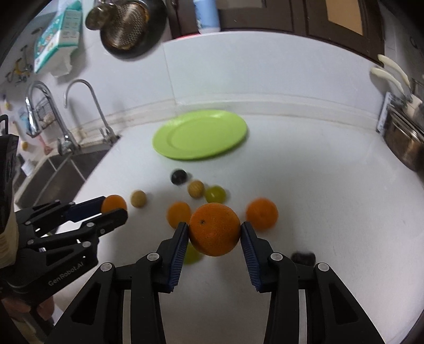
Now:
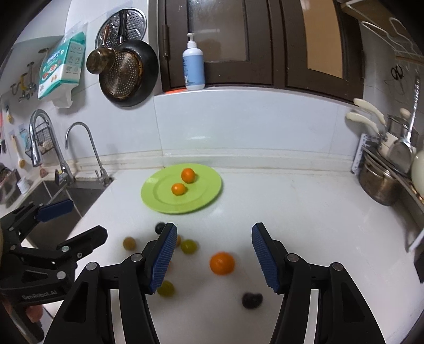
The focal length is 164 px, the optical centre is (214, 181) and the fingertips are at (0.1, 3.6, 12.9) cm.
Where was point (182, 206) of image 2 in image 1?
[202, 151]
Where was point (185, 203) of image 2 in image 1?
[206, 149]
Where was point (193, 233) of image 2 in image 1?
[218, 180]
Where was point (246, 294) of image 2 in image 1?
[295, 254]
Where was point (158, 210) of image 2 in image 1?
[174, 158]
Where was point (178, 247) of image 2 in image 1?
[202, 198]
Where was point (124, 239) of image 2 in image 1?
[132, 193]
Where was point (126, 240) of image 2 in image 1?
[135, 194]
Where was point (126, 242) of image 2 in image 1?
[135, 197]
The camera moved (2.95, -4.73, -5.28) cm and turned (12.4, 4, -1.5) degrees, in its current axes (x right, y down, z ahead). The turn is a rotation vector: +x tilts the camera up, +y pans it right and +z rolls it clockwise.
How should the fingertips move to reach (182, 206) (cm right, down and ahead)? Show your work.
Same point in image 1: (202, 151)
Lens distortion: small
Corrected for the turn = (202, 151) rotated by (-12.4, -4, 1.5) degrees = (191, 186)
Disparity in y = 186 - 206 = -20 px
Pixels from centre = 186 - 181 = 5 px
Depth = (focal length × move down - pixels from centre × move ahead) / disparity = (164 × (-4.73) - 5 × (-5.28)) / (-20) = (-775.72 - (-26.4)) / (-20) = -749.32 / (-20) = 37.5 cm
Right of the camera = (x - centre x) × depth / focal length = (182 - 214) × 37.5 / 164 = -7.3 cm
Down from the camera = (y - centre y) × depth / focal length = (206 - 181) × 37.5 / 164 = 5.7 cm
Offset = (right, down, depth) - fingertips = (-7.3, 5.7, 37.5) - (0.1, 3.6, 12.9) = (-7.4, 2.1, 24.6) cm
Is that point where the fingertips would close? no
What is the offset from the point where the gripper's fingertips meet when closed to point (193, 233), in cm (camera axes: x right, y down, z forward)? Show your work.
Same point in image 1: (218, 180)
Lens distortion: too large to triangulate
Depth by eye ≈ 31.6 cm
Right of the camera ≈ -4.3 cm
Down from the camera ≈ 10.5 cm
Offset = (right, down, depth) - fingertips = (-4.3, 10.5, 31.6) - (0.1, 3.6, 12.9) = (-4.4, 6.9, 18.7) cm
Is that point where the fingertips would close? no
